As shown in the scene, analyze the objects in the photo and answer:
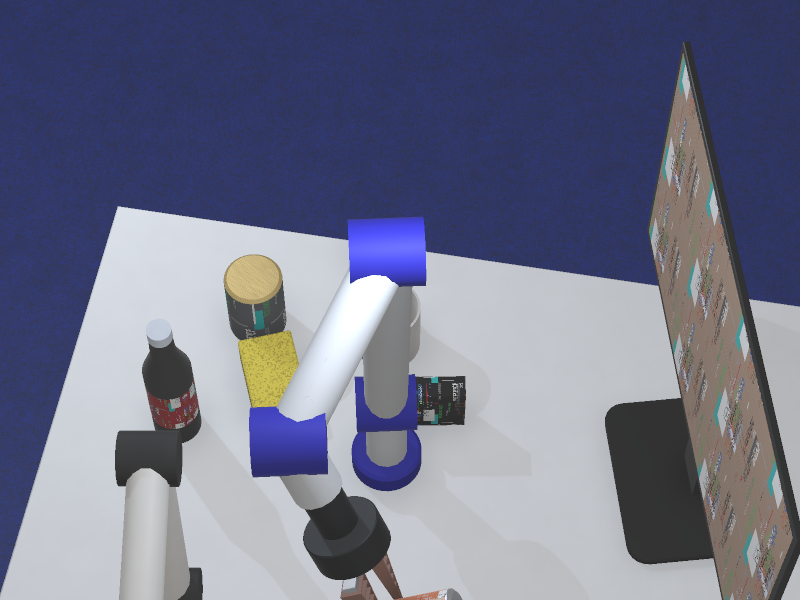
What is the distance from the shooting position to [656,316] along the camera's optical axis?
2.575m

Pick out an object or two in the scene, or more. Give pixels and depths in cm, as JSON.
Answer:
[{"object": "monitor", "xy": [710, 387], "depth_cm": 221.4}, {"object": "can", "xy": [255, 297], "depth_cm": 246.2}]

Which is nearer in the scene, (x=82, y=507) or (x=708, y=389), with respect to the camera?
(x=708, y=389)

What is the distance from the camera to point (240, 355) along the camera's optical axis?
2509 millimetres

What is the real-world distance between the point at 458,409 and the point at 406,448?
8.6 centimetres

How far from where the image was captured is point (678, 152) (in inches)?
89.65

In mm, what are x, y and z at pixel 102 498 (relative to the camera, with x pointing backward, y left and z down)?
(-2439, 368, 246)

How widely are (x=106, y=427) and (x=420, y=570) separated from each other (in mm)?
442

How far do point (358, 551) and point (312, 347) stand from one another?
213mm

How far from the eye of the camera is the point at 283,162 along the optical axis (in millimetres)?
3704

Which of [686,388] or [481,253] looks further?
[481,253]

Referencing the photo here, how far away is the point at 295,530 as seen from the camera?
7.925 ft

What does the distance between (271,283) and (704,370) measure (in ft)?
1.863

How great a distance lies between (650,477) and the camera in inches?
96.12

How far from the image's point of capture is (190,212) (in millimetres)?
3645

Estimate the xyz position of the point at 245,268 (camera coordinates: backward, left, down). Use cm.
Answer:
(-248.4, 19.5, -4.0)

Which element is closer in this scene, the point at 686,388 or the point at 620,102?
the point at 686,388

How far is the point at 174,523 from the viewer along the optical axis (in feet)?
6.745
